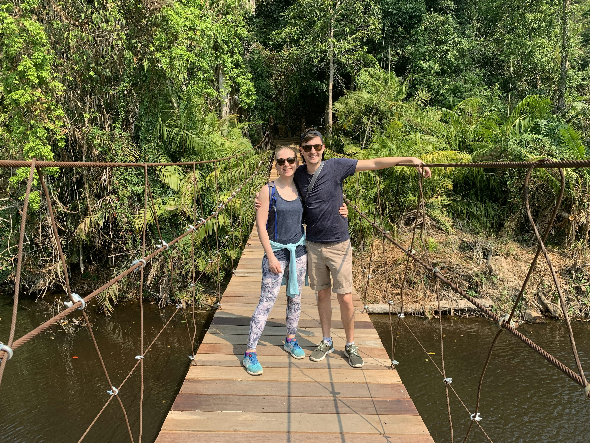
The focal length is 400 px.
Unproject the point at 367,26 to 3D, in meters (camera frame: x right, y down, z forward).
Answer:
(2.31, -6.19, 12.67)

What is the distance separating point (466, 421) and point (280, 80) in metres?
16.2

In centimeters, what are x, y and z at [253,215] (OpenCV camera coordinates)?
(-76, -10, 733)

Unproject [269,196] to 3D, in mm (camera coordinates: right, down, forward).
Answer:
(-146, -140, 2256)

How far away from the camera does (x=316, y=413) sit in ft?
6.82

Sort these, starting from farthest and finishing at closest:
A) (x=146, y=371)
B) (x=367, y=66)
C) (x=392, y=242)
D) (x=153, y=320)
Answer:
(x=367, y=66) → (x=153, y=320) → (x=146, y=371) → (x=392, y=242)

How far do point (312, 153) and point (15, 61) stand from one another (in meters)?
5.04

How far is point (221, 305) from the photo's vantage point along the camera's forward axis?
3576 mm

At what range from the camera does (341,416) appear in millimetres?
2062

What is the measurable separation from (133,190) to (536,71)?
11105mm

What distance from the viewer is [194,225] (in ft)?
11.2

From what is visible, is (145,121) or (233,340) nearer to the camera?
(233,340)

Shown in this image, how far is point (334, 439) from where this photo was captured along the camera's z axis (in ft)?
6.23

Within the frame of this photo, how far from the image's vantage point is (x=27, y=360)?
5057mm

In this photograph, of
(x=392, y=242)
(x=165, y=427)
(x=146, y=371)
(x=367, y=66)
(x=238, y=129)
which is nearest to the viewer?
(x=165, y=427)

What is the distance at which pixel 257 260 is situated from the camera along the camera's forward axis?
16.6 ft

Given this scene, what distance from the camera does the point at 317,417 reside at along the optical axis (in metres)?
2.05

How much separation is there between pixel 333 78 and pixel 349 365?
11579mm

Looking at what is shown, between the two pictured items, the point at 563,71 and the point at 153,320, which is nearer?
the point at 153,320

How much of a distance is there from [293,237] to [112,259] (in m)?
5.80

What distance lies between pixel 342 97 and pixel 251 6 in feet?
15.7

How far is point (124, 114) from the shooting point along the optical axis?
6597 mm

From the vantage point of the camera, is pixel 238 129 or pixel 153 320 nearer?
pixel 153 320
